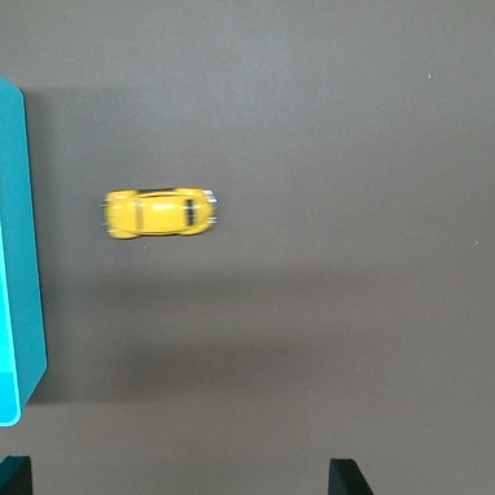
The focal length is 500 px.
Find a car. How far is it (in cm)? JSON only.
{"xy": [158, 213], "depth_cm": 47.6}
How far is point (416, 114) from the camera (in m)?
0.49
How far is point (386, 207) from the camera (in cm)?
51.1
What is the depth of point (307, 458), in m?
0.58
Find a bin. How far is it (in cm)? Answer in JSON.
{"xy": [16, 220], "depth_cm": 46.0}
